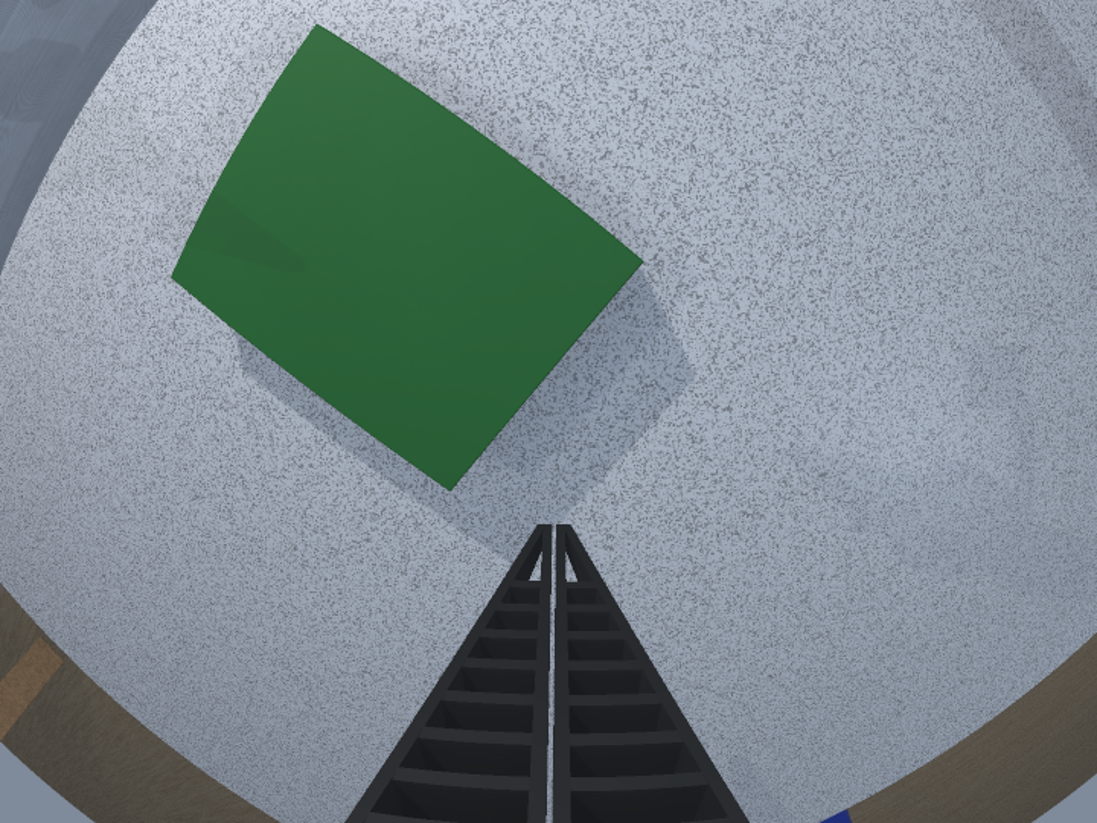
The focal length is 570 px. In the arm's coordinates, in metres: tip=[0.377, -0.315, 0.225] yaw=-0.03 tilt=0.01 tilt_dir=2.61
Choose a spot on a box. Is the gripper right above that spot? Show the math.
Box: pixel (396, 258)
Going straight down, the gripper lands at: (559, 359)
Gap right in the image ≈ -0.071 m
Gap up in the image ≈ 0.060 m
Image right, in the arm's axes = (cos(yaw), sin(yaw)) = (cos(-0.03), sin(-0.03)) = (1.000, -0.030)
Image up, in the arm's axes = (-sin(yaw), cos(yaw)) = (0.030, 1.000)
Move = gap right × image right + gap up × image up = -0.071 × (1.000, -0.030) + 0.060 × (0.030, 1.000) = (-0.069, 0.062) m
New position = tip + move = (0.377, -0.315) + (-0.069, 0.062) = (0.308, -0.253) m
Length of the move = √((-0.069)² + 0.062²) = 0.093 m
Lined up (within 0.02 m)? 0.093 ≥ 0.02, so no
